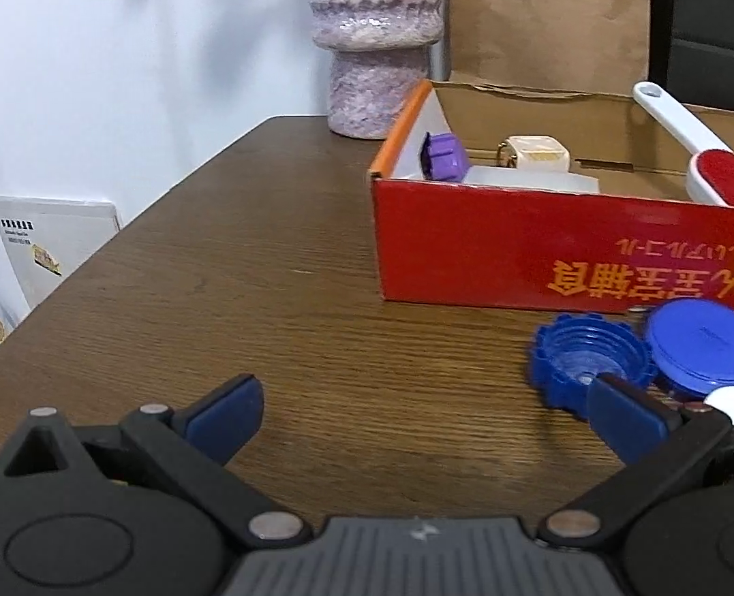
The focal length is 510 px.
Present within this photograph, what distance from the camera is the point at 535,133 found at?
16.32 inches

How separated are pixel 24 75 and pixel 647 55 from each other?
3.156 ft

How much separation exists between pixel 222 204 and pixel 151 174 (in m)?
0.432

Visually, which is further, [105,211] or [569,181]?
[105,211]

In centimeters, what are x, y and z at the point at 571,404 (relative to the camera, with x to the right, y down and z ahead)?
(8.2, 4.5, 19.2)

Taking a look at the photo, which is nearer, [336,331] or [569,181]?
[336,331]

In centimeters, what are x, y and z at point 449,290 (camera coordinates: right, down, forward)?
(4.2, -0.4, 25.9)

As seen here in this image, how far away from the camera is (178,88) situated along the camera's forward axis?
0.645m

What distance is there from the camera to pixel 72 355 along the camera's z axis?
25.1 centimetres

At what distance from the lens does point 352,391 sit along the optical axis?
0.223 meters

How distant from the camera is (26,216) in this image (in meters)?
0.881

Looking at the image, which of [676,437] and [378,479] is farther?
[378,479]

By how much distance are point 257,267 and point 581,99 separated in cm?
30.4

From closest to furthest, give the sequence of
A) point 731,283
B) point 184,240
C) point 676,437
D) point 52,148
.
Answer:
1. point 676,437
2. point 731,283
3. point 184,240
4. point 52,148

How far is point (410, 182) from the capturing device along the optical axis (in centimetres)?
22.8

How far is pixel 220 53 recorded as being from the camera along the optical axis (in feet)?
1.963

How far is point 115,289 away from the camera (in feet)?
0.987

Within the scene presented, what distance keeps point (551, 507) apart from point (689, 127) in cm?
31.0

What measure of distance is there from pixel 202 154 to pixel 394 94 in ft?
1.156

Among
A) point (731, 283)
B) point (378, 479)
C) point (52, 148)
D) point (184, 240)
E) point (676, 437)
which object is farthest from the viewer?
point (52, 148)

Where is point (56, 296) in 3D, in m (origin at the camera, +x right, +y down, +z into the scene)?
(-0.210, 0.004, 0.297)

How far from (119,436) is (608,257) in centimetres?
22.0

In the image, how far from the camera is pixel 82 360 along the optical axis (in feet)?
0.812
